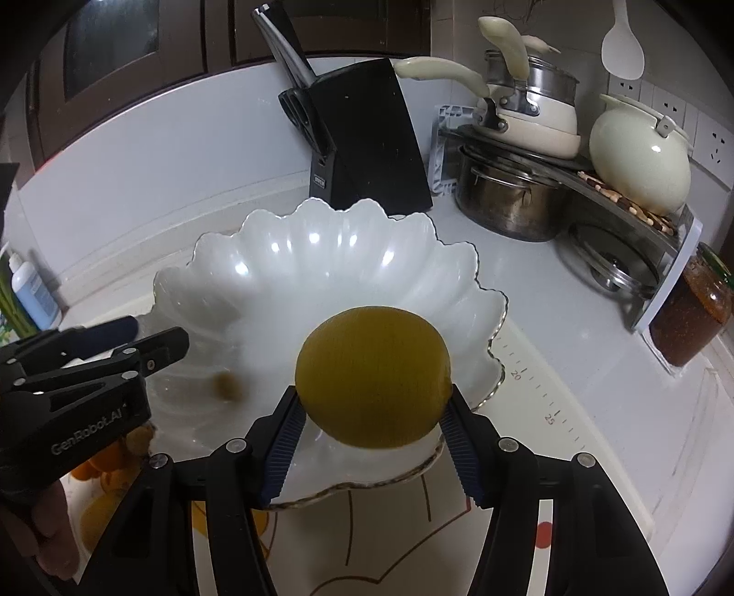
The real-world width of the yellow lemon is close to 54mm.
